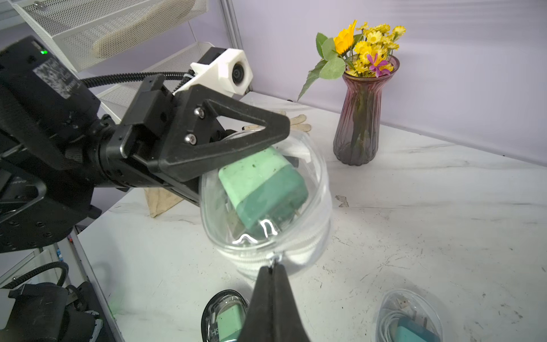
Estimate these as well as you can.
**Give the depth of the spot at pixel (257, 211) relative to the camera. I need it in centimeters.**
10.1 cm.

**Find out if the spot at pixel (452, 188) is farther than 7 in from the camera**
Yes.

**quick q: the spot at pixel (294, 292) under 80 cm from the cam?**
Yes.

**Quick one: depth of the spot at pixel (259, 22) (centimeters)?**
62.5 cm.

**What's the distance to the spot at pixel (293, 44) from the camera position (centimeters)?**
60.2 cm.

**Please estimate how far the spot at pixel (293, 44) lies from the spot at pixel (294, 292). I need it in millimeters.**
622 mm.

